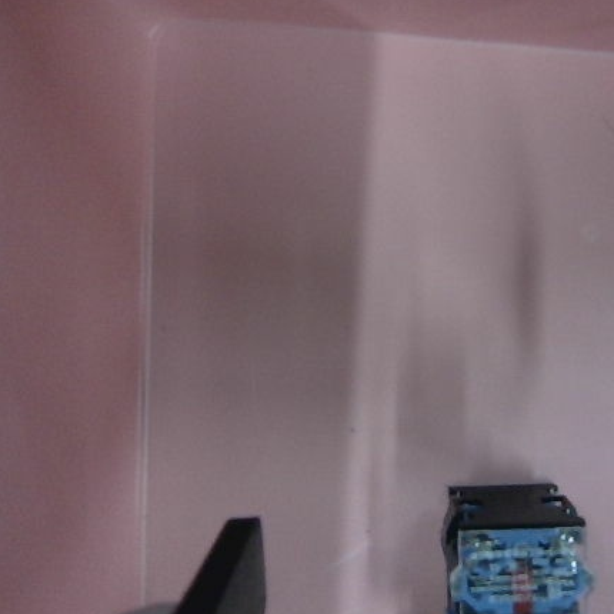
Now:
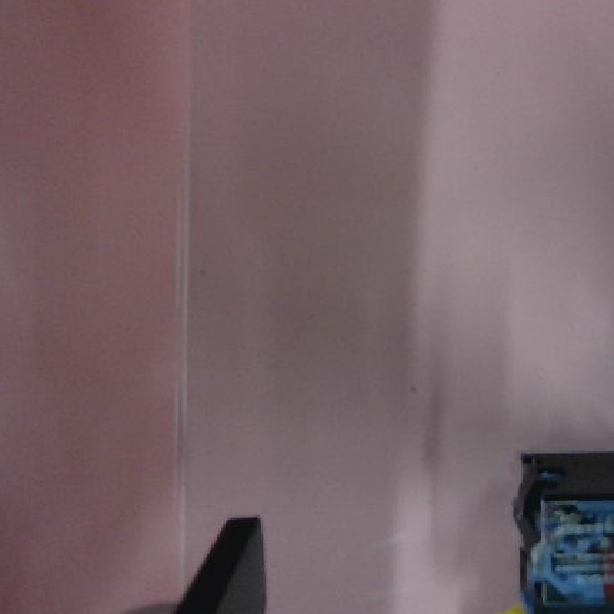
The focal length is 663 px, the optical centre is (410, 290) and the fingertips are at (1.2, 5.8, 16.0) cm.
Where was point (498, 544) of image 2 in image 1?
[428, 568]
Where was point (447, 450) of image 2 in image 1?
[384, 484]
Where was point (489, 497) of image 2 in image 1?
[420, 526]
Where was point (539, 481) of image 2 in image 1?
[460, 512]
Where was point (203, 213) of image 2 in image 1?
[164, 277]
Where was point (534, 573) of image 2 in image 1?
[453, 594]
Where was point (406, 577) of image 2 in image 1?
[347, 602]
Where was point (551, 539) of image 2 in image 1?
[467, 563]
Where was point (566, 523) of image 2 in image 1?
[479, 549]
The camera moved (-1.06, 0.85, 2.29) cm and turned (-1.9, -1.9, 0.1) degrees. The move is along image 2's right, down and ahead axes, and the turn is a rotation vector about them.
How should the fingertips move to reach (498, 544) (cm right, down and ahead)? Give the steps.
Same point in image 1: (428, 568)
Lens distortion: small
Without the rotation = (428, 568) rotated by (1.9, 1.9, -0.1) degrees = (450, 543)
Shift in x = 450 - 498 = -48 px
Pixels from centre = 450 - 410 = 40 px
Depth = (focal length * move right - pixels from centre * move ahead) / shift = (663 * (-1.06) - 40 * 2.29) / (-48) = (-702.78 - 91.6) / (-48) = -794.38 / (-48) = 16.5 cm
Right of the camera = (x - centre x) * depth / focal length = (498 - 410) * 16.5 / 663 = 2.2 cm
Down from the camera = (y - centre y) * depth / focal length = (544 - 290) * 16.5 / 663 = 6.3 cm
From the fingertips = (right, down, depth) - fingertips = (2.2, 6.3, 16.5) - (1.2, 5.8, 16.0) = (1.0, 0.5, 0.5) cm
Between the fingers? maybe
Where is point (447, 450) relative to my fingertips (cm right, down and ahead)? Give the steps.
Same point in image 1: (384, 484)
Lens distortion: small
Without the rotation = (384, 484) rotated by (1.9, 1.9, -0.1) degrees = (406, 460)
Shift in x = 406 - 447 = -41 px
Pixels from centre = 406 - 410 = -4 px
Depth = (focal length * move right - pixels from centre * move ahead) / shift = (663 * (-1.06) - (-4) * 2.29) / (-41) = (-702.78 - (-9.16)) / (-41) = -693.62 / (-41) = 16.9 cm
Right of the camera = (x - centre x) * depth / focal length = (447 - 410) * 16.9 / 663 = 0.9 cm
Down from the camera = (y - centre y) * depth / focal length = (450 - 290) * 16.9 / 663 = 4.1 cm
From the fingertips = (right, down, depth) - fingertips = (0.9, 4.1, 16.9) - (1.2, 5.8, 16.0) = (-0.3, -1.7, 0.9) cm
Between the fingers? maybe
